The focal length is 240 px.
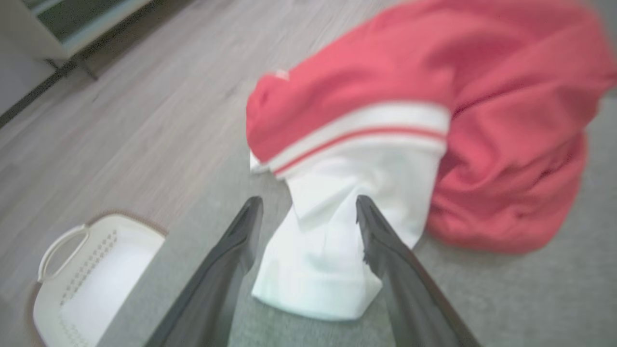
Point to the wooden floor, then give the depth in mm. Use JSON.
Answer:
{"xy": [144, 111], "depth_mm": 898}

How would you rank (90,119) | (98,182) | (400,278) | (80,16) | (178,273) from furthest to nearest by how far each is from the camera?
1. (80,16)
2. (90,119)
3. (98,182)
4. (178,273)
5. (400,278)

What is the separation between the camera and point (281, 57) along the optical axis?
935 mm

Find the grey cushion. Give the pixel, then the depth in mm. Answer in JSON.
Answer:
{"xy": [530, 298], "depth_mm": 94}

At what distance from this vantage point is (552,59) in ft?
0.333

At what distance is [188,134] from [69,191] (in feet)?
1.392

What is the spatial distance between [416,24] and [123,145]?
3.233 ft

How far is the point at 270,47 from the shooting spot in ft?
3.251

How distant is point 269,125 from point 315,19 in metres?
1.172

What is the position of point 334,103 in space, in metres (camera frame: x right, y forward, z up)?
(0.013, 0.118, 0.040)

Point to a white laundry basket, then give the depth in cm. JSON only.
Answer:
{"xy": [87, 284], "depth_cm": 44.2}

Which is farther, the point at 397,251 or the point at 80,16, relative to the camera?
the point at 80,16

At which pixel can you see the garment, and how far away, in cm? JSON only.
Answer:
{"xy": [434, 111], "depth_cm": 10.0}

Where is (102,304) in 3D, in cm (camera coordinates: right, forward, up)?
(-38.7, 42.1, -22.6)

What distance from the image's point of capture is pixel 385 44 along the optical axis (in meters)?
0.118

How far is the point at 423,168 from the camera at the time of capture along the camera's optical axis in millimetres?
101

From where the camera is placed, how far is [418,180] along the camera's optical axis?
0.339 feet

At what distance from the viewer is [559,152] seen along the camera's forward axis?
104mm

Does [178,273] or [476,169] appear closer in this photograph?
[476,169]

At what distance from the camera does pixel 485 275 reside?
0.103 m

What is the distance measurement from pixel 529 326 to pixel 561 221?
0.054 meters
